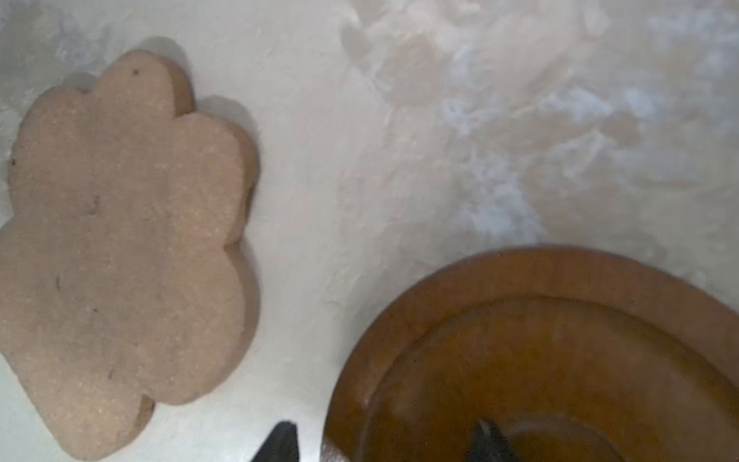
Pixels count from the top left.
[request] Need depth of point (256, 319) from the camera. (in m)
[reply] 0.127m
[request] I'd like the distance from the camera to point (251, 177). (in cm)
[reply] 12.5cm
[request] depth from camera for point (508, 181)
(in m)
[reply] 0.101m
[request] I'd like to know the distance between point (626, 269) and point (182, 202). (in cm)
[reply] 12.1cm
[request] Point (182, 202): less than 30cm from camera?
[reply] yes
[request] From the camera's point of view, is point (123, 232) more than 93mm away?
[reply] yes
